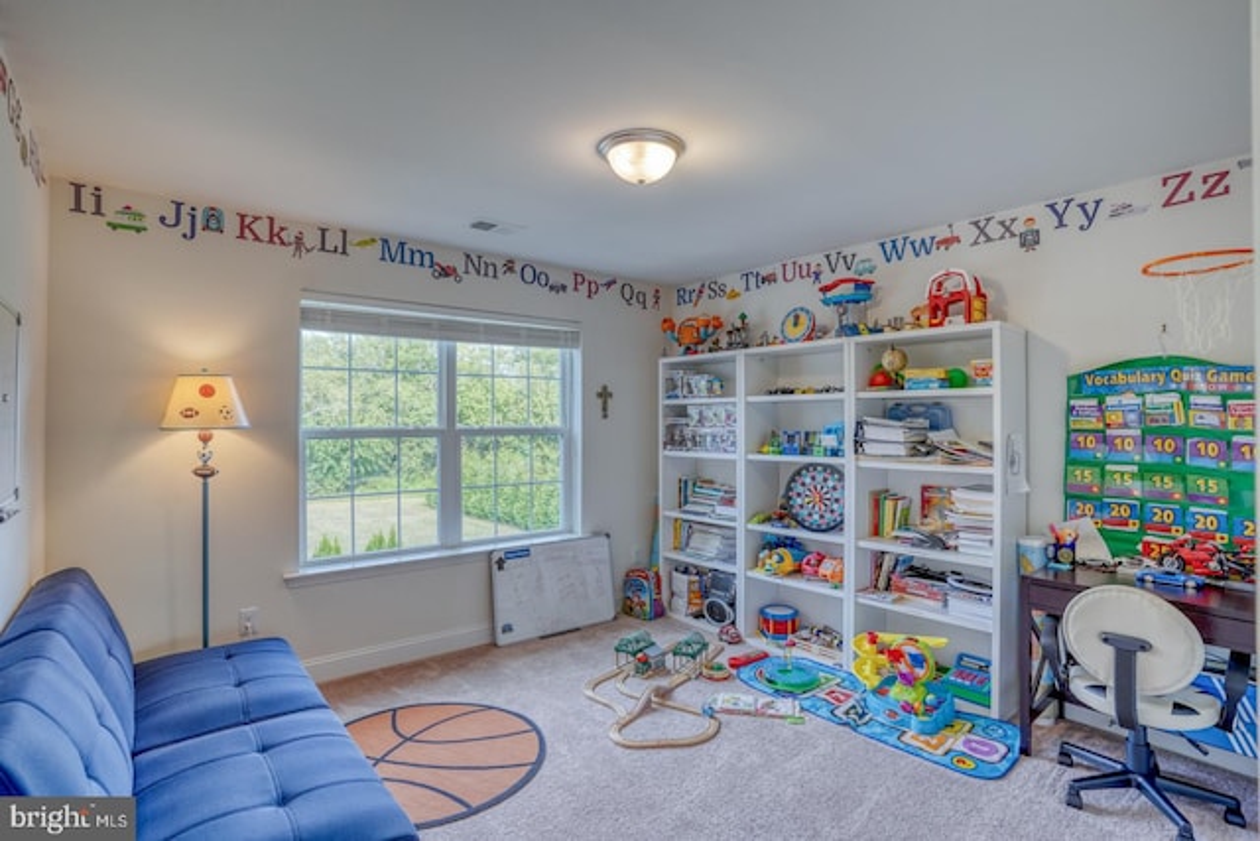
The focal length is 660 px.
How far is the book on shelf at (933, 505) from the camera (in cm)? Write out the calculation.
Edge pixels: (933, 484), (933, 527)
Actual size ~ 21.7 cm
Apparent size = 527 - 484 = 43 px
Depth = focal length * actual size / apparent size = 660 * 21.7 / 43 = 333.1 cm
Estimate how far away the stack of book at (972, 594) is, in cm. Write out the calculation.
Edge pixels: (946, 597), (992, 597)
Actual size ~ 21.1 cm
Apparent size = 992 - 946 = 46 px
Depth = focal length * actual size / apparent size = 660 * 21.1 / 46 = 302.7 cm
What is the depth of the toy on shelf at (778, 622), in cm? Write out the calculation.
Edge pixels: (757, 622), (799, 622)
Actual size ~ 24.4 cm
Apparent size = 799 - 757 = 42 px
Depth = focal length * actual size / apparent size = 660 * 24.4 / 42 = 383.4 cm
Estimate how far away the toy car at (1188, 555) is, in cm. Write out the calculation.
Edge pixels: (1161, 552), (1226, 569)
Actual size ~ 25.4 cm
Apparent size = sqrt((1226 - 1161)**2 + (569 - 552)**2) = 67 px
Depth = focal length * actual size / apparent size = 660 * 25.4 / 67 = 250.2 cm
